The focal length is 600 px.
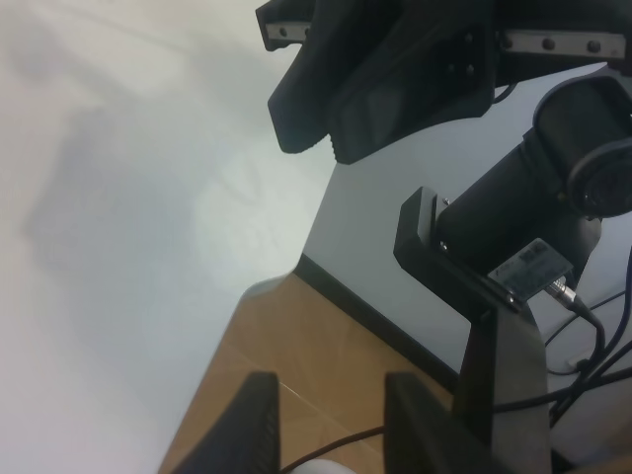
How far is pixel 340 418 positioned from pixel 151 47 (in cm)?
137.1

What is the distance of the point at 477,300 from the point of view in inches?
16.81

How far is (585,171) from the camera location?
1.173 feet

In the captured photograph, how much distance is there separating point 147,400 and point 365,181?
46.83 inches

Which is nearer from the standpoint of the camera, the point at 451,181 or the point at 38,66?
the point at 38,66

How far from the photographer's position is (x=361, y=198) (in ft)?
4.784

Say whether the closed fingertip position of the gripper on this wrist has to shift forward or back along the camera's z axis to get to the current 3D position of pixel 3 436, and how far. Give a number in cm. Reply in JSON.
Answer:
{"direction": "forward", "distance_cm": 9.7}

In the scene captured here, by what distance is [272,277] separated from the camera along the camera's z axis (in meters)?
0.361

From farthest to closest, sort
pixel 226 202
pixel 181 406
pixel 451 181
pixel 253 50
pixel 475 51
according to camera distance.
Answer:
pixel 451 181, pixel 253 50, pixel 226 202, pixel 181 406, pixel 475 51

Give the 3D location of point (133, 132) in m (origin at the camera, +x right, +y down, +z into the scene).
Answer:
(-0.112, -0.065, 0.360)

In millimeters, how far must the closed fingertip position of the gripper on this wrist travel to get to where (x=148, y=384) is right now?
171

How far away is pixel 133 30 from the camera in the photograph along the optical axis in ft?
1.387

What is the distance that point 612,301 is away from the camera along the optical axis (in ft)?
4.431

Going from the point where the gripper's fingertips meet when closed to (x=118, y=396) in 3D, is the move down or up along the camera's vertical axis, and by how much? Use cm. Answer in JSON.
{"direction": "down", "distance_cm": 3.6}

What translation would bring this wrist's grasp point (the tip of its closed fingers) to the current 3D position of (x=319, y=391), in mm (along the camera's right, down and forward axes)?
(-10, 381, 1517)

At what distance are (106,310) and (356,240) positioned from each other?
129.3 cm

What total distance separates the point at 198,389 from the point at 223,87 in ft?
0.807

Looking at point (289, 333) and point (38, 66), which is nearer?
point (38, 66)

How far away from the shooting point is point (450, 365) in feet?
5.905

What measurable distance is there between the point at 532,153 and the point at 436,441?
13.38 inches

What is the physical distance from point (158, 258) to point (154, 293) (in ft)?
0.075

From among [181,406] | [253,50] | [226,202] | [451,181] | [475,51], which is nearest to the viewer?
[475,51]

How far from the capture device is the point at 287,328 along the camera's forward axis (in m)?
1.701

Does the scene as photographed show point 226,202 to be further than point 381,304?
No

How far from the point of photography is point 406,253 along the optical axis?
0.425m

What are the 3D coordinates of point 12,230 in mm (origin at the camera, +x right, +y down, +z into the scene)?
(-139, -5, 272)

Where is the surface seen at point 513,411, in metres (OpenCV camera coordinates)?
(0.116, 0.103, 0.365)
